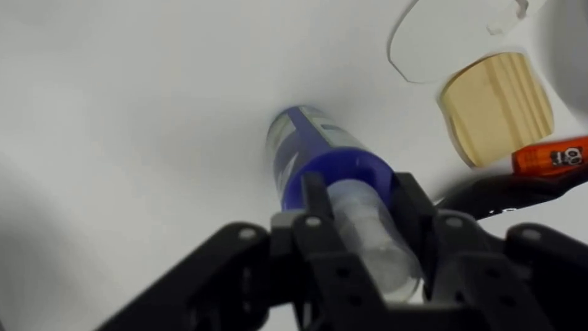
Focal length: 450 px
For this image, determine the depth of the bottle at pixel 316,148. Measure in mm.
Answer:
189 millimetres
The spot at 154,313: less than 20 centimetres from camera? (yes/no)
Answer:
yes
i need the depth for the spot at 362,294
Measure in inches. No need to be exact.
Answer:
4 inches
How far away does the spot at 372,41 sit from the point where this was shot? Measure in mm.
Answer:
308 millimetres
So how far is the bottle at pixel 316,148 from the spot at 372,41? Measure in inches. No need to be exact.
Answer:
6 inches
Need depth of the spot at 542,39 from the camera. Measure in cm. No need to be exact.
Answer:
32 centimetres
